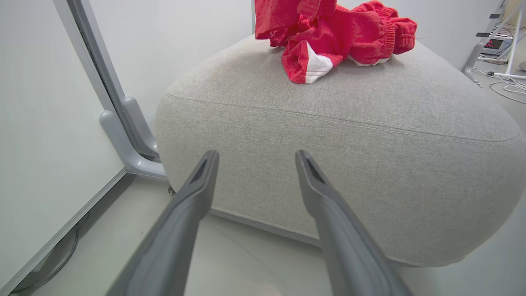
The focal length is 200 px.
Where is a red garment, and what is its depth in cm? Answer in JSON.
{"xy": [327, 33], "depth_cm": 28.5}
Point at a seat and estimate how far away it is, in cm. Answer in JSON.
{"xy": [411, 140], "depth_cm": 22.2}
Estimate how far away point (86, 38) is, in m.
0.407
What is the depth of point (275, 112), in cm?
26.4
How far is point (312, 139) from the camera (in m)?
0.250
